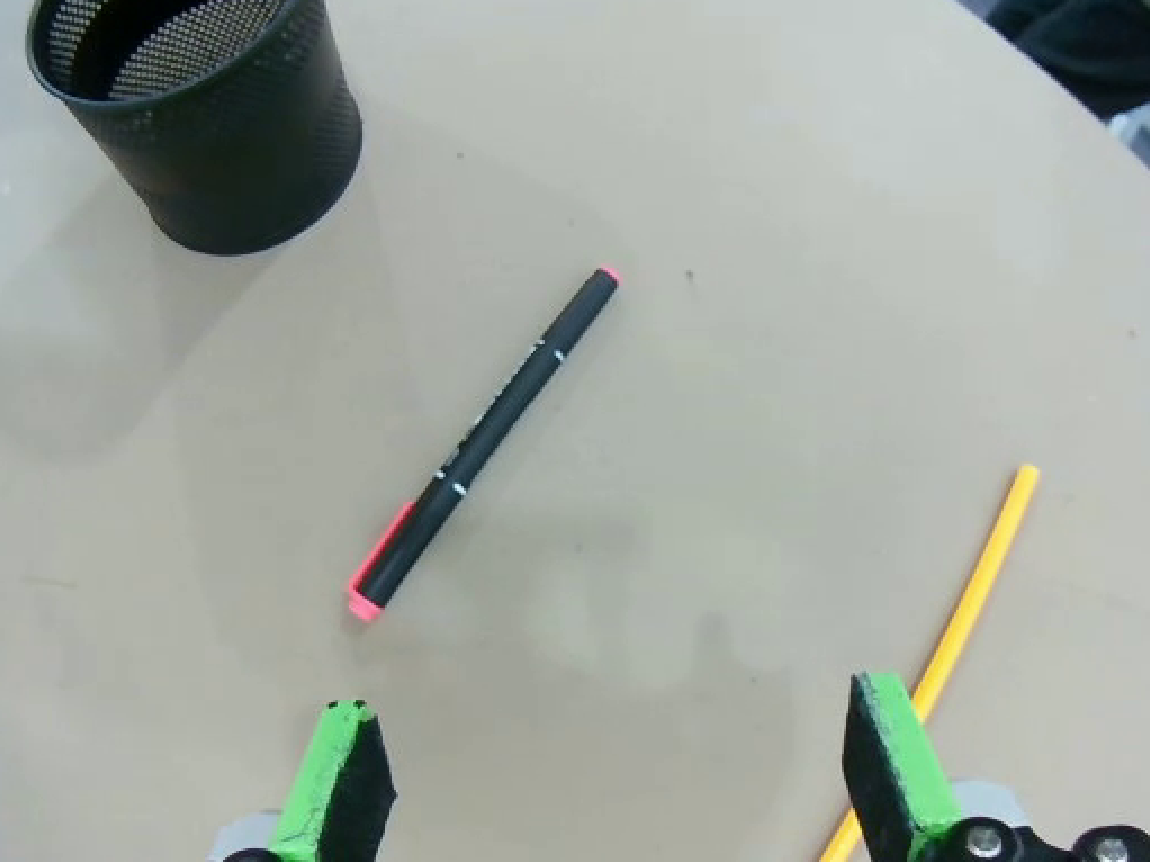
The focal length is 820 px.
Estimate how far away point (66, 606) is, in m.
0.224
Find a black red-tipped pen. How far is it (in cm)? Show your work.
Location: (482, 440)
Edge pixels: (353, 612), (605, 269)
Span in the image = √((605 - 353)² + (612 - 269)²) = 426 px
True span ≈ 13.0 cm
Depth = focal length · true span / span in the image = 820 · 13.0 / 426 = 25.0 cm
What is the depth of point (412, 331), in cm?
24.8
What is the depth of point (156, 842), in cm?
22.2
